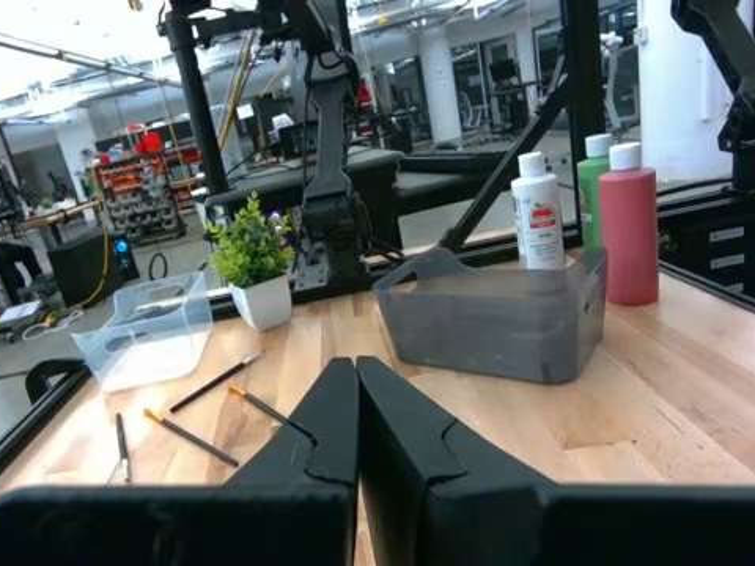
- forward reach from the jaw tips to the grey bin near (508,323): 12 inches
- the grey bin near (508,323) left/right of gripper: right
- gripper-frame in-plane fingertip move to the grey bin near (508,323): right: 6 inches, down: 5 inches
